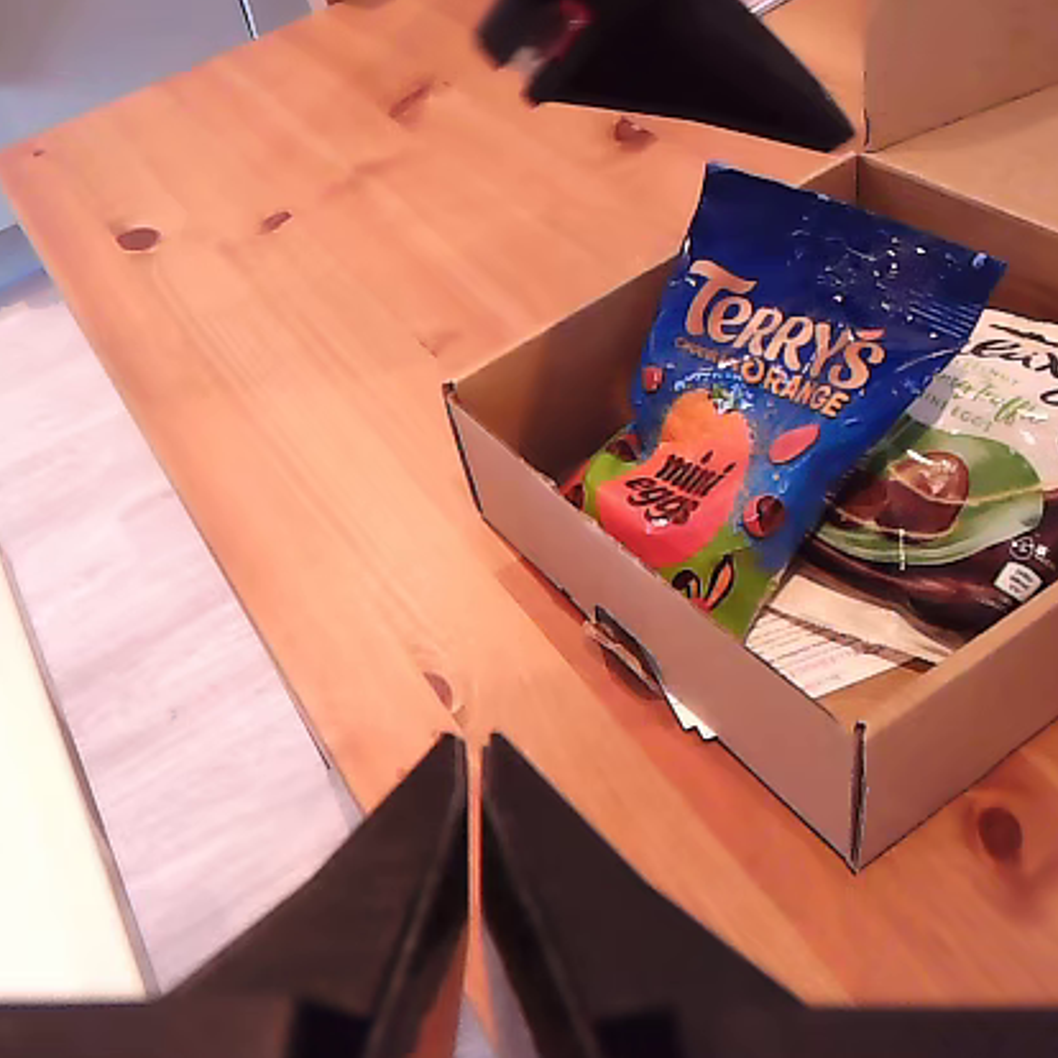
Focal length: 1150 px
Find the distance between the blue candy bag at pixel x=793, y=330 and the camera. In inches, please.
About 14.8 in.
